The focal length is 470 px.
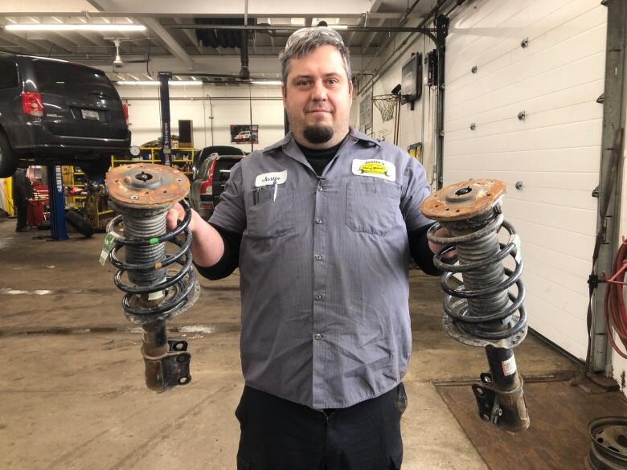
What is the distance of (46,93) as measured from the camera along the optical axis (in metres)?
5.83

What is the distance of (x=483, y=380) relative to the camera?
1257 millimetres

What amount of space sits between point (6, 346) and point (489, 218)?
4.15 m

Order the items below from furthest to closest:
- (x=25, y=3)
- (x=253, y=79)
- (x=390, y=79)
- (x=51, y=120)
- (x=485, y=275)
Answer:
(x=253, y=79) > (x=390, y=79) > (x=25, y=3) > (x=51, y=120) > (x=485, y=275)

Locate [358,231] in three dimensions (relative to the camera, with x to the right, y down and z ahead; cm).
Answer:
(13, -1, 136)

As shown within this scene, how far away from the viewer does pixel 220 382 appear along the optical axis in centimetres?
315

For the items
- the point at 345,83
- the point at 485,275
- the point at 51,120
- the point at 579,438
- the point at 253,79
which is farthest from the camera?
the point at 253,79

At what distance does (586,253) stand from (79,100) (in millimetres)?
6056

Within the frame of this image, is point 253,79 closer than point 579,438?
No

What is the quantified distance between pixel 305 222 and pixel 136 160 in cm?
1406

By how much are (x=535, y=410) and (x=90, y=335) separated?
3540mm

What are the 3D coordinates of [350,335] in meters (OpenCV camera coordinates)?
(0.11, 0.29, 1.33)

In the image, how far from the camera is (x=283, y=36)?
10.5 m

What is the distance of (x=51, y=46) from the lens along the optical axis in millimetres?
11930

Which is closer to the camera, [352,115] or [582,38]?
[582,38]

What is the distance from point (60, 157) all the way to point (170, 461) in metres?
5.91

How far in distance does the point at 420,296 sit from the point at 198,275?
9.88 feet

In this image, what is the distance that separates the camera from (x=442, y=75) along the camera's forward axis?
5.96 metres

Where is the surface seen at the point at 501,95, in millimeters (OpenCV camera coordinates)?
(1769, -1318, 4398)

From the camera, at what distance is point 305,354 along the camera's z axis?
134 cm

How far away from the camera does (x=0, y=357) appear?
3.62 metres

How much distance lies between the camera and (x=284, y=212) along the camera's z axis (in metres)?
1.40
